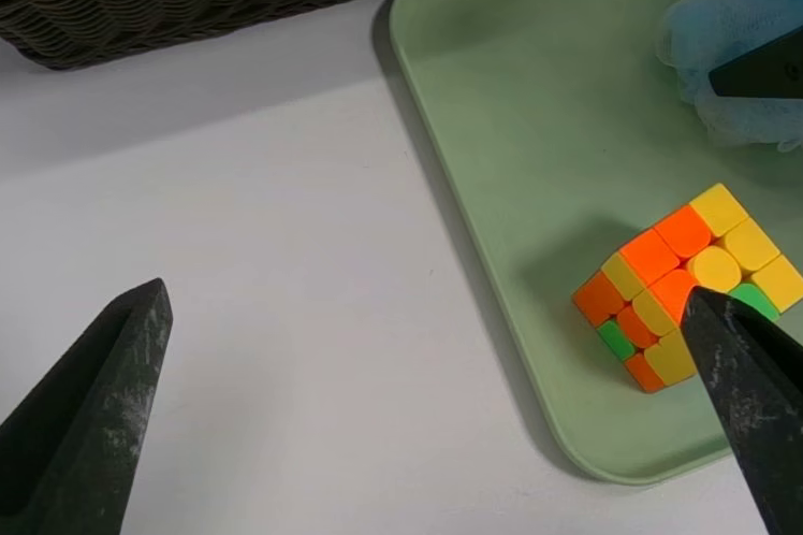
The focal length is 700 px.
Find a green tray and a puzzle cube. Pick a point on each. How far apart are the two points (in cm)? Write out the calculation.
Green tray: at (579, 153), depth ≈ 33.6 cm
Puzzle cube: at (707, 249), depth ≈ 26.3 cm
Difference across the image ≈ 6.1 cm
Depth difference = 33.6 − 26.3 = 7.3 cm
Straight-line distance = √(difference across the image² + depth difference²) = √(6.1² + 7.3²) = 9.5 cm
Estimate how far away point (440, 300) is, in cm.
31.4
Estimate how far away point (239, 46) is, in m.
0.348
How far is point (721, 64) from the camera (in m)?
0.307
